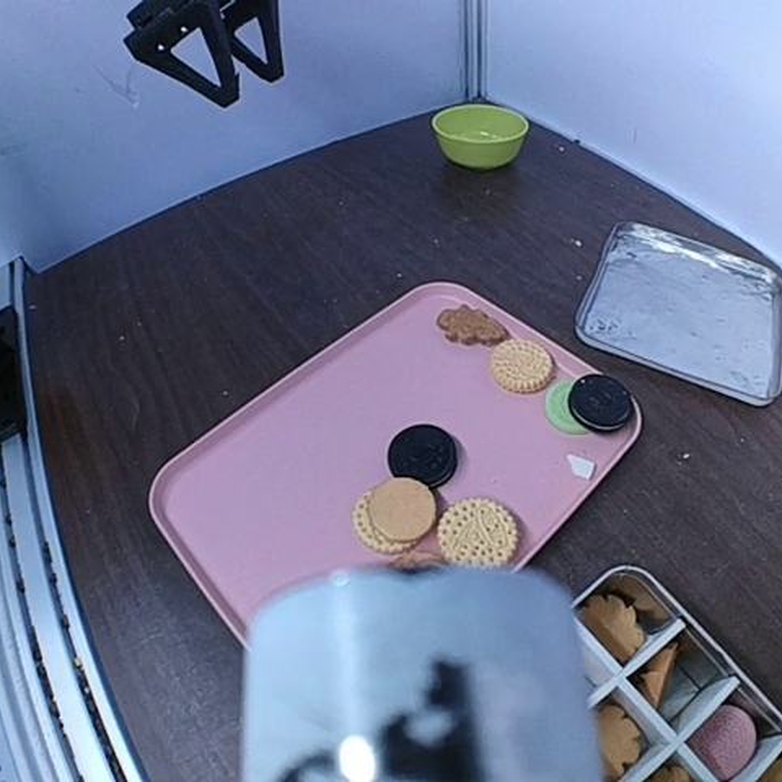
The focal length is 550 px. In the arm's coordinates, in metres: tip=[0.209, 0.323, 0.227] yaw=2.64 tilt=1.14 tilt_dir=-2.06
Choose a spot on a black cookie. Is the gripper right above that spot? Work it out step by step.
Black cookie: pixel (422, 452)
Where the gripper would land: (435, 753)
Gap right in the picture ≈ -0.004 m
Gap up in the picture ≈ 0.190 m
Picture right, in the arm's axes = (cos(yaw), sin(yaw)) = (cos(2.64), sin(2.64)) = (-0.877, 0.481)
Picture up, in the arm's axes = (-sin(yaw), cos(yaw)) = (-0.481, -0.877)
Move = gap right · picture right + gap up · picture up = -0.004 · (-0.877, 0.481) + 0.190 · (-0.481, -0.877) = (-0.088, -0.169) m
Goal = tip + move = (0.209, 0.323) + (-0.088, -0.169) = (0.121, 0.154) m
Length of the move = √((-0.088)² + (-0.169)²) = 0.191 m
Lined up (within 0.02 m)? 0.191 ≥ 0.02, so no
